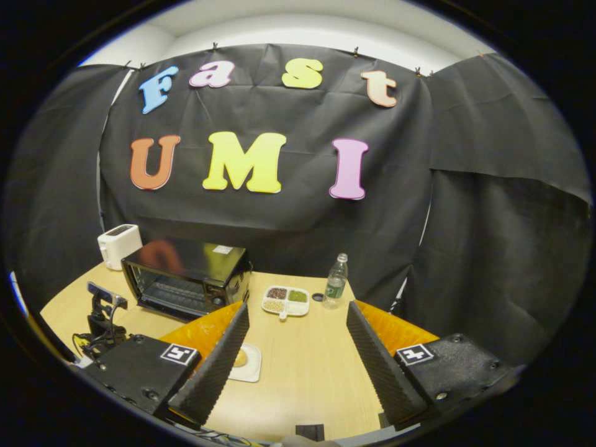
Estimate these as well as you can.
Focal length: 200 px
depth reading for the point at (298, 180) - 822 mm
the point at (287, 241) z-depth - 879 mm
distance from the point at (386, 349) to the point at (365, 146) - 885 mm
camera-to-point at (419, 203) distance - 838 mm
the point at (323, 354) or the point at (386, 349) in front - the point at (386, 349)
